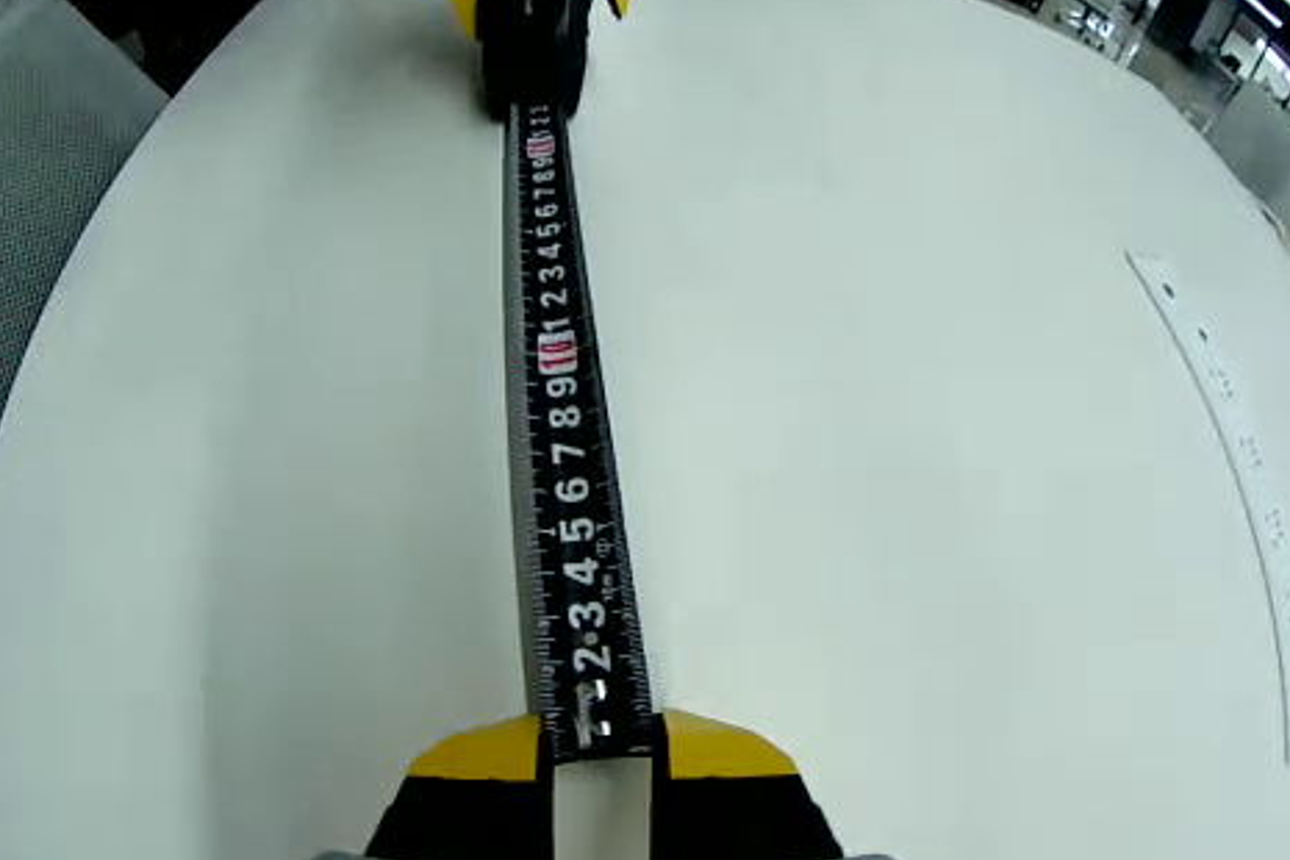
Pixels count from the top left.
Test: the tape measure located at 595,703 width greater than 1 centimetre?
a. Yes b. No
a
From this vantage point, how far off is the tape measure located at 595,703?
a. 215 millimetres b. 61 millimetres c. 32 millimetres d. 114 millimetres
d
